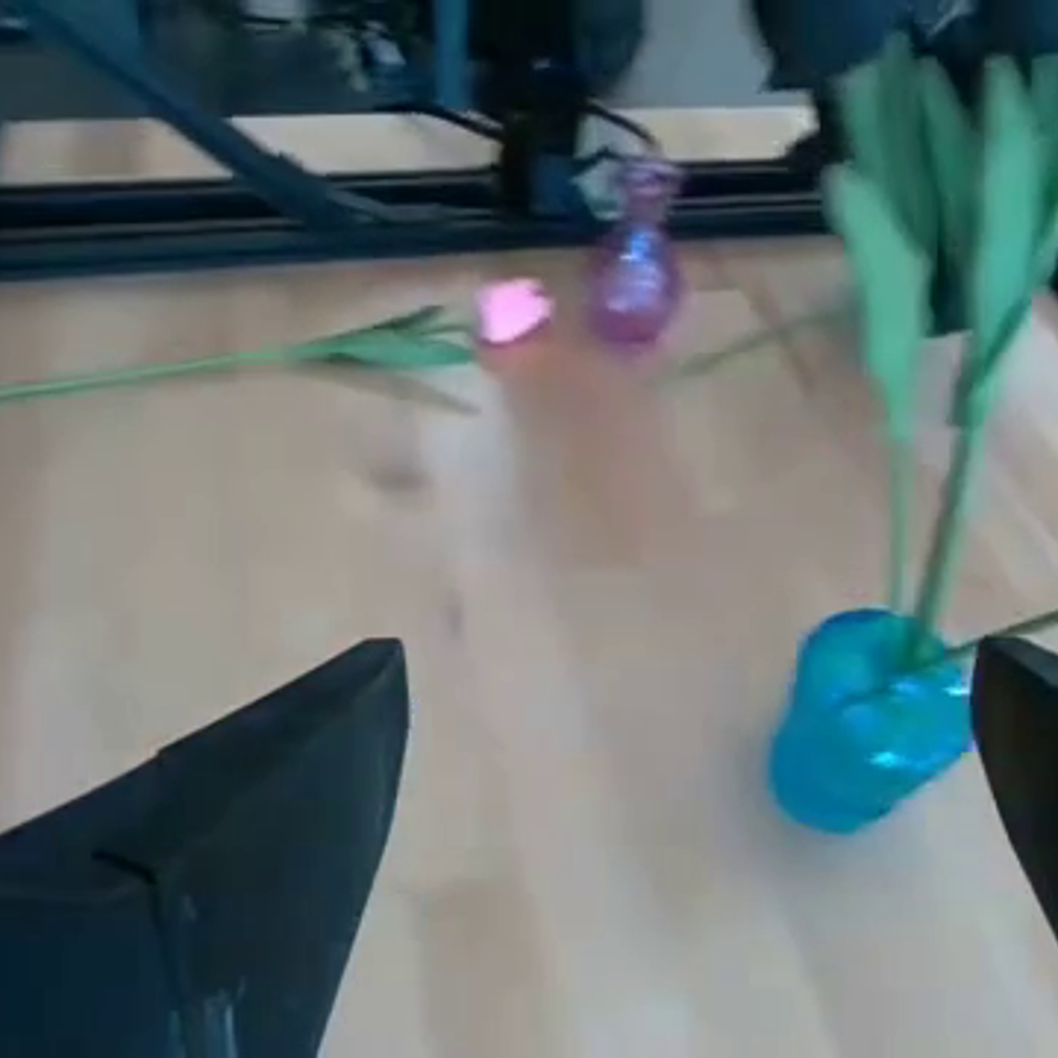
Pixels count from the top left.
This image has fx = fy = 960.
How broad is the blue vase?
64mm.
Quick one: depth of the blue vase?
347mm.
